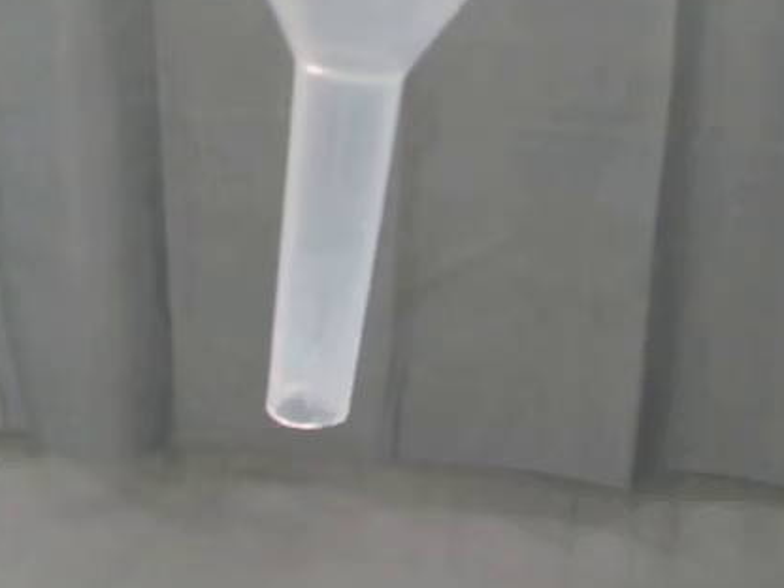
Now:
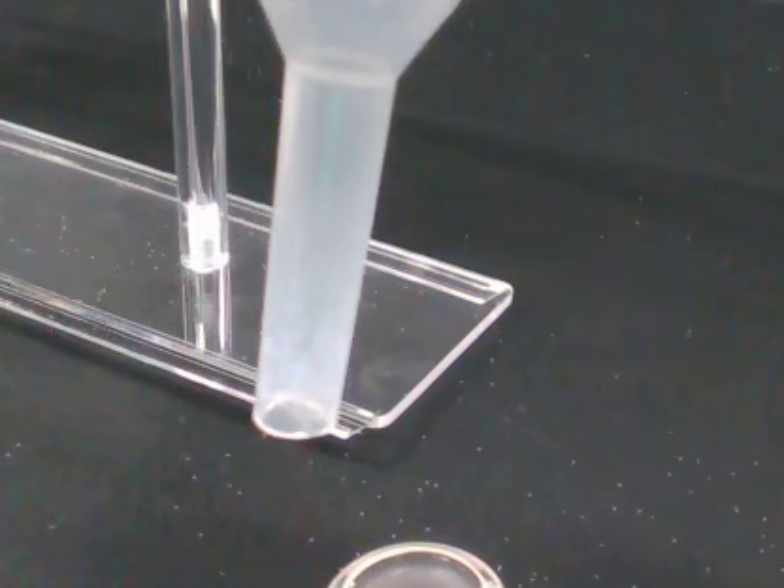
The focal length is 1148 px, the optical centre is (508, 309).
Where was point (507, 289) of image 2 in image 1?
out of view
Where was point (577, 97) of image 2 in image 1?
out of view
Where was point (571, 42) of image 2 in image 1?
out of view
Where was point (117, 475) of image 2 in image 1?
out of view
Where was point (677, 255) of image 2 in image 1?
out of view
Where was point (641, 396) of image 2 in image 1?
out of view
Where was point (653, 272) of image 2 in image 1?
out of view
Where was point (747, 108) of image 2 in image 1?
out of view
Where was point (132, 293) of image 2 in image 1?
out of view
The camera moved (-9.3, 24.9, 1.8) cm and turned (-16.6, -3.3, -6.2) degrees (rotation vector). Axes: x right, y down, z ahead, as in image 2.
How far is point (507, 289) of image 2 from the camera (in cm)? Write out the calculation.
In image 1: out of view, so can't triangulate
Depth ~ 41.4 cm
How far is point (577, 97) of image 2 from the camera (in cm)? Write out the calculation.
In image 1: out of view, so can't triangulate
Depth ~ 61.1 cm
